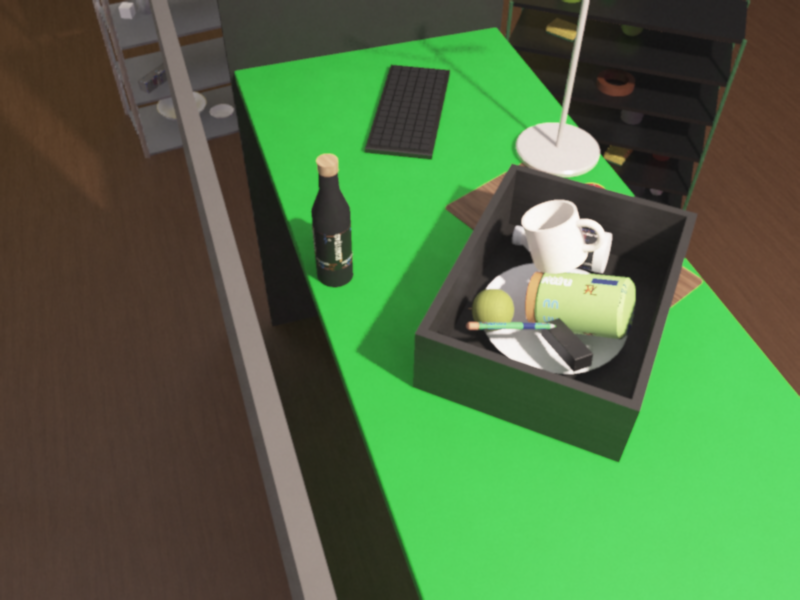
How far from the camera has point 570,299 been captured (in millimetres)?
1125

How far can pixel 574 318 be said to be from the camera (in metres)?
1.127

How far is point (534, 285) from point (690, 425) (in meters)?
0.290

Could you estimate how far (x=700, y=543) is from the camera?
0.983m

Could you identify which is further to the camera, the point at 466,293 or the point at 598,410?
the point at 466,293

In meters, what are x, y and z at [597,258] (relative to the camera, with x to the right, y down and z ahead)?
(0.306, -0.064, 1.227)

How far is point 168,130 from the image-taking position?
294.4cm

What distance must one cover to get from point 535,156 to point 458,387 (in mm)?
577

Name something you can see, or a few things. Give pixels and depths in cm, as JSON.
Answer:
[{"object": "mug", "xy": [560, 240], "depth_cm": 112.3}, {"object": "block", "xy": [567, 345], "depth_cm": 109.1}]

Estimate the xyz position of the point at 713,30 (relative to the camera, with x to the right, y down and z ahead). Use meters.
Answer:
(0.854, -0.734, 2.159)

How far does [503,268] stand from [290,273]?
39.59 inches

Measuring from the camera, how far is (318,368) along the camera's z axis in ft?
7.261

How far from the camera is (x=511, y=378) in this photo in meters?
1.029

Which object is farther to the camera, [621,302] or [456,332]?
[456,332]

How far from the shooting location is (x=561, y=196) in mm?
1284

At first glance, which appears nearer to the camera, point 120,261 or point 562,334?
point 562,334

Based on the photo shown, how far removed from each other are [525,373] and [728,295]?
1.642m

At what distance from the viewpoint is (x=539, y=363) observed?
3.757 feet
